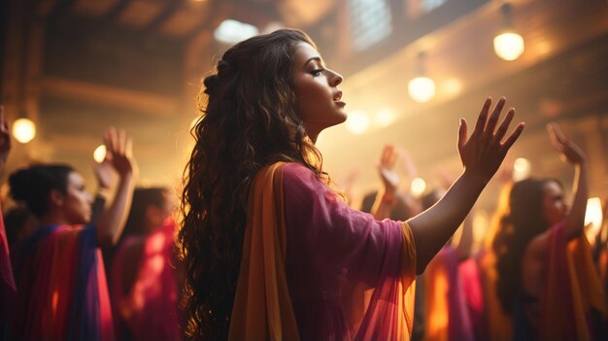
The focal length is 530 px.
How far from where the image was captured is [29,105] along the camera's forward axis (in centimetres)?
715

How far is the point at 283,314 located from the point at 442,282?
2.60 m

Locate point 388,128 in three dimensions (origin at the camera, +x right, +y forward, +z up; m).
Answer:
(1.40, 8.68, 0.69)

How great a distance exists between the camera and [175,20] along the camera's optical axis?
8.12 m

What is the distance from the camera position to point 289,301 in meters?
1.27

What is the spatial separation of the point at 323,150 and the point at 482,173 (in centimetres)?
858

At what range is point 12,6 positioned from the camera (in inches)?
276

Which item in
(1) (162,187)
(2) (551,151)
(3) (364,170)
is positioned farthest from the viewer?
(3) (364,170)

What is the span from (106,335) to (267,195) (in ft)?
5.00

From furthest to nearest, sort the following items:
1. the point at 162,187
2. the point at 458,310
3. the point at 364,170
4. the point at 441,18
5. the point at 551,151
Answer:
the point at 364,170 → the point at 551,151 → the point at 441,18 → the point at 162,187 → the point at 458,310

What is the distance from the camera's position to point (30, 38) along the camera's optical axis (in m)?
7.11

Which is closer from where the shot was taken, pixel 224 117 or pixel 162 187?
pixel 224 117

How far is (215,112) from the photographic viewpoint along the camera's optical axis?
60.9 inches

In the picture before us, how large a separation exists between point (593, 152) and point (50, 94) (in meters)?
7.72

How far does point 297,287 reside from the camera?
1319 millimetres

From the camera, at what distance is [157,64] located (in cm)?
877

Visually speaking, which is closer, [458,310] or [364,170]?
[458,310]

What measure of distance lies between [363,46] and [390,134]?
6.19 feet

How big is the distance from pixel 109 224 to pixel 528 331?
2.57m

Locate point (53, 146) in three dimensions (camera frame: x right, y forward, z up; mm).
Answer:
(-4267, 8961, 414)

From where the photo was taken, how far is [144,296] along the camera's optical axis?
3779 millimetres

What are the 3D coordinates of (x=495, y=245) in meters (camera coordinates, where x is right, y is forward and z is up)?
(1.31, 3.60, -0.51)

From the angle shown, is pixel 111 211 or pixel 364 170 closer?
pixel 111 211
